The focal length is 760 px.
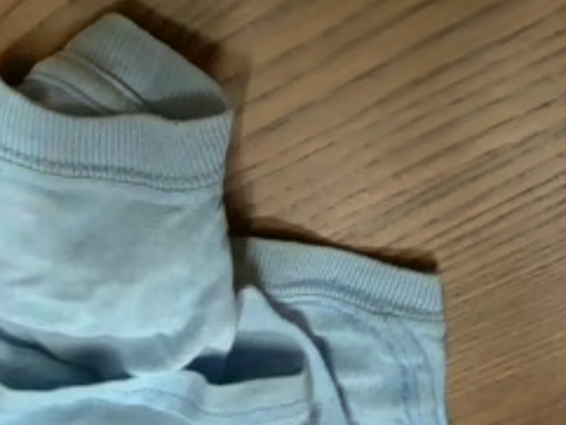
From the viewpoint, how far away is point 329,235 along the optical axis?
23.4cm

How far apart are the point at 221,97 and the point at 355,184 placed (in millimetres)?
48

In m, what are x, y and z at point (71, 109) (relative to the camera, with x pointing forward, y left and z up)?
(0.198, 0.056, 0.028)

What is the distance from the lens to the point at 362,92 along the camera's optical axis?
0.205 m

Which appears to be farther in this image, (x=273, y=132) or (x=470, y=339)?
(x=470, y=339)

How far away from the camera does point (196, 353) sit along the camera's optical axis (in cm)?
23.9

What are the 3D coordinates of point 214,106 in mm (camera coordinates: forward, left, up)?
(204, 19, 29)

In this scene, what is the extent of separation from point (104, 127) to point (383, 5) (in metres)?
0.078

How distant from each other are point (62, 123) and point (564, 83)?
132mm

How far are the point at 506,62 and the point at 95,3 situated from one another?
108mm

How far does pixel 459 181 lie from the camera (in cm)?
22.2

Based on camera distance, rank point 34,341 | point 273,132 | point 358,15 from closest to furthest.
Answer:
point 358,15, point 273,132, point 34,341

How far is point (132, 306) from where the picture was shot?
0.738 ft

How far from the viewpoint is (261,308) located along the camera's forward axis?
0.238 m

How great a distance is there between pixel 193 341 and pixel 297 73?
88mm

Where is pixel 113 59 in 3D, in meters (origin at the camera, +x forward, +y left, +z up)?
(0.198, 0.045, 0.041)

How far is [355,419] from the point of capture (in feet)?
0.871

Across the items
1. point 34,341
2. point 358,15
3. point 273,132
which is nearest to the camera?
point 358,15

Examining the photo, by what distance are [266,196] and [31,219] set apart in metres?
0.068

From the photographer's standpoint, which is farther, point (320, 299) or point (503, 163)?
point (320, 299)

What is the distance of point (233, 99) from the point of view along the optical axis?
207mm

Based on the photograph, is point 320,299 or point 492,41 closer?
point 492,41

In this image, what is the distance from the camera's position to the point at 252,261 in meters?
0.237
